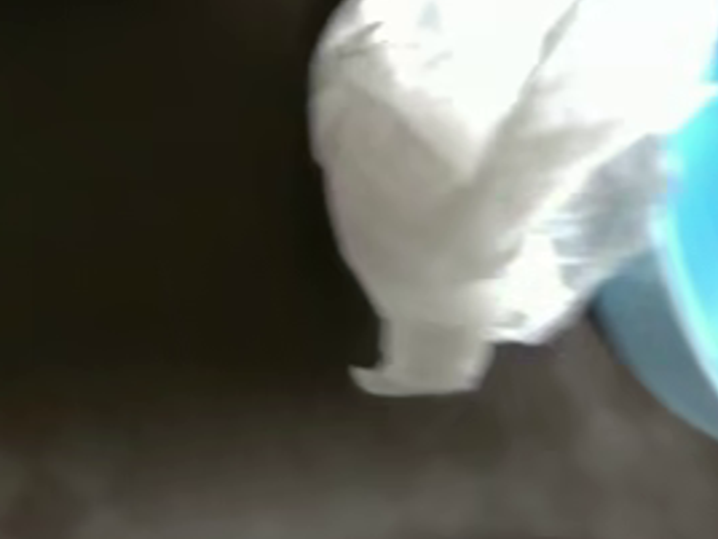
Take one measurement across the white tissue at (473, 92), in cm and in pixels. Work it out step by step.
Actual size ~ 5.4 cm
Edge pixels: (320, 43), (664, 153)
Apparent size = sqrt((664 - 320)**2 + (153 - 43)**2) = 361 px
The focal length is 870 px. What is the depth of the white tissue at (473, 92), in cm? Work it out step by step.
Depth = focal length * actual size / apparent size = 870 * 5.4 / 361 = 13.0 cm
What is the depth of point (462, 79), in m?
0.12
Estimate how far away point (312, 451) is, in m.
0.16
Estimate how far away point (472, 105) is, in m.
0.12
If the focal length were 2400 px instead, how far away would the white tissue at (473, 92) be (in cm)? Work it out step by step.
Depth = focal length * actual size / apparent size = 2400 * 5.4 / 361 = 35.9 cm
